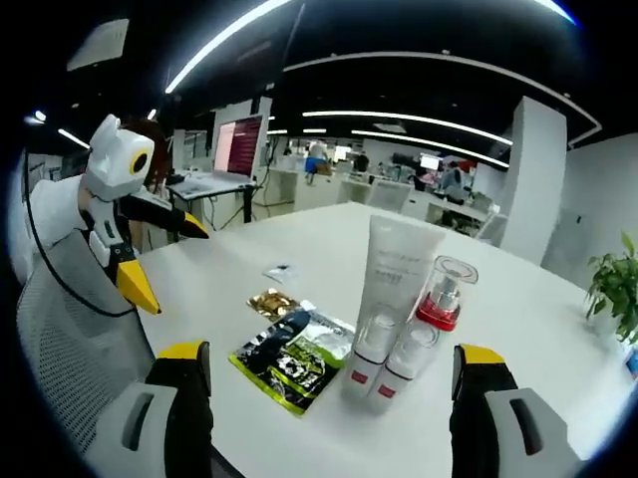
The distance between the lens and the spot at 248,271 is 0.406 m.
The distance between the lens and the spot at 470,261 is 0.611 m.
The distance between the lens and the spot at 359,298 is 0.374 m.
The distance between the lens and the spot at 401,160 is 4.851 m.
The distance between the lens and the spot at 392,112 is 3.958 m.
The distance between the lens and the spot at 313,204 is 2.962 m.
